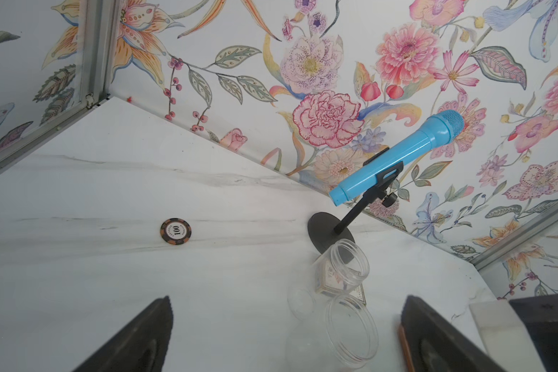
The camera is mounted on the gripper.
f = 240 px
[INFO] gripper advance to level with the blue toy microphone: 26.4 cm
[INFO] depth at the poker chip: 33.6 cm
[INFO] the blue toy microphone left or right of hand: right
